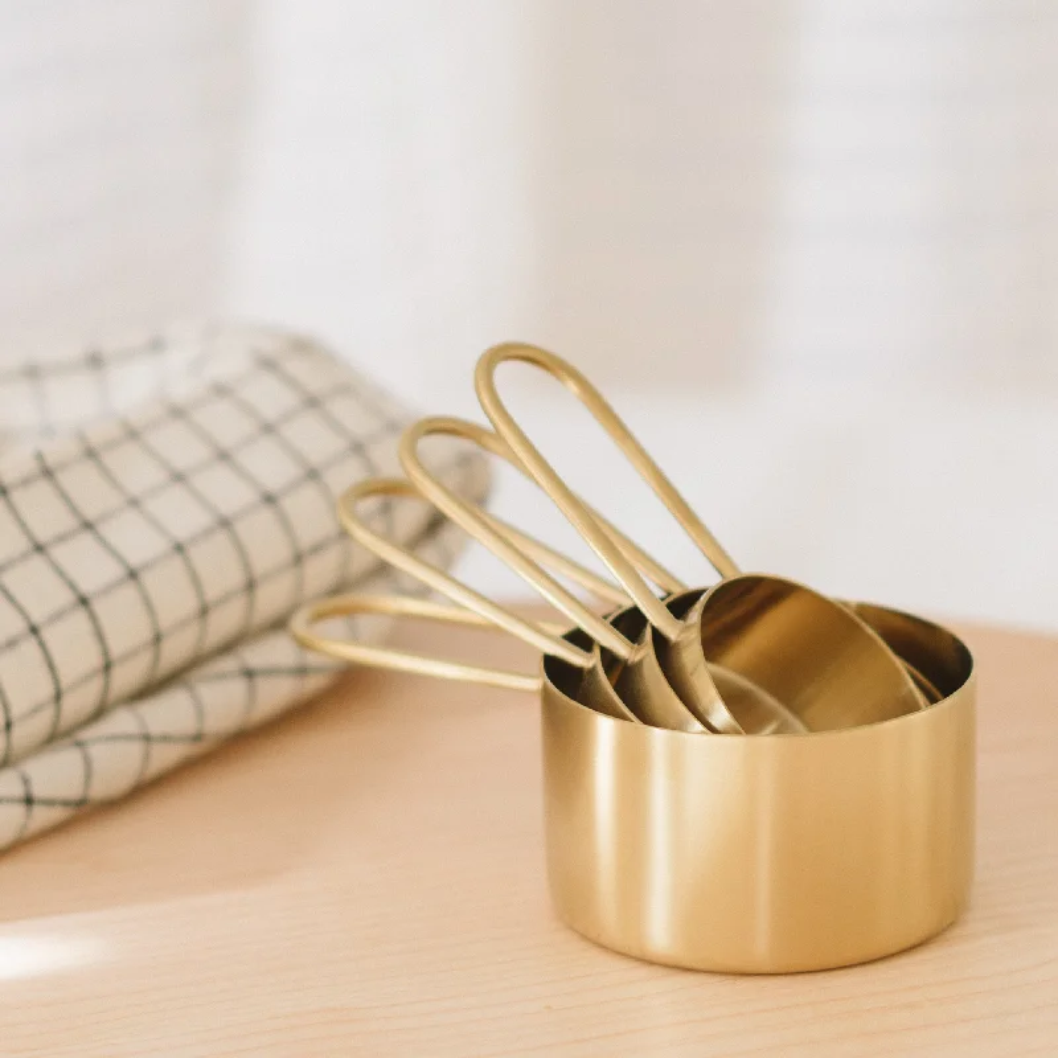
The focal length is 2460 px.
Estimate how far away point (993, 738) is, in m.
0.602
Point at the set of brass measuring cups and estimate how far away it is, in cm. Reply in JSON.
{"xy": [704, 725], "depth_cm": 48.7}
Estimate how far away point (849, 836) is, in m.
0.472
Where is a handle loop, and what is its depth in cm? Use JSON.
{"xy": [568, 493], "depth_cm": 48.5}
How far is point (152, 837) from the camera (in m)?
0.568
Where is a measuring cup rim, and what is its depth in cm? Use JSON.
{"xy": [787, 737], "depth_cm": 46.5}
